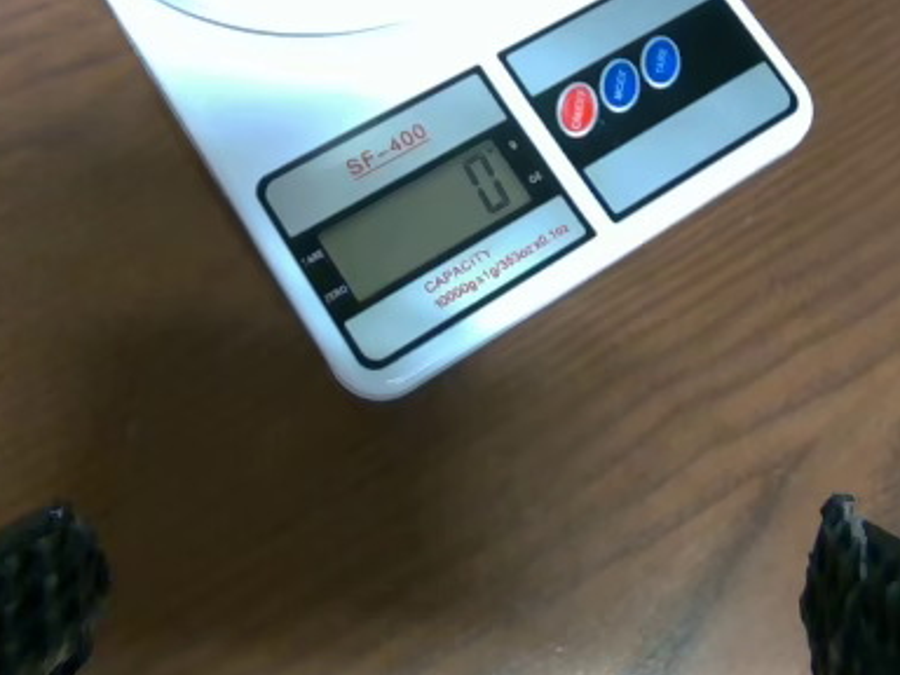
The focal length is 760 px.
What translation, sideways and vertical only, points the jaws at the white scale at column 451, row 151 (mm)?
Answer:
2 to the left and 19 up
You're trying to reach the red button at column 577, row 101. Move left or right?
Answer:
right
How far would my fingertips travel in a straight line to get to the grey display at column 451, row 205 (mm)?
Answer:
111
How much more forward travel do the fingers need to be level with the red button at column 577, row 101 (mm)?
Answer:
133
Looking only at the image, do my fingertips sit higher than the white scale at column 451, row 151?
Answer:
no
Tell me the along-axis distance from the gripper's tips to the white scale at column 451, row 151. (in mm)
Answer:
120
